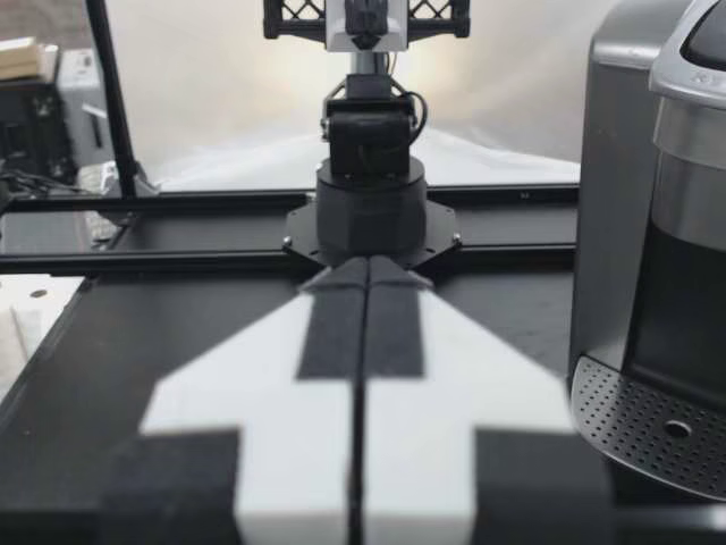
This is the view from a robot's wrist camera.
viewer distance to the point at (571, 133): 1.04 m
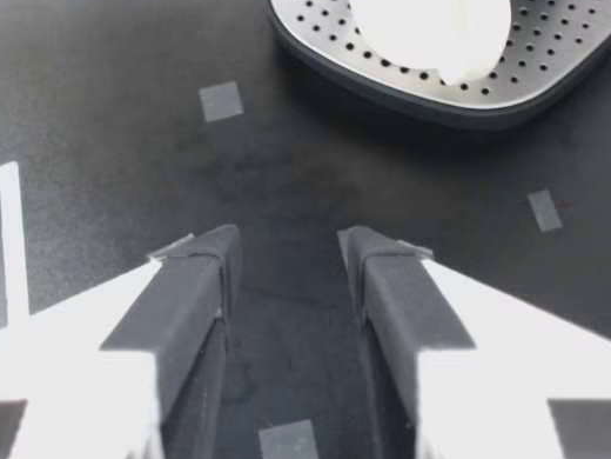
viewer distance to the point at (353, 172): 0.35 m
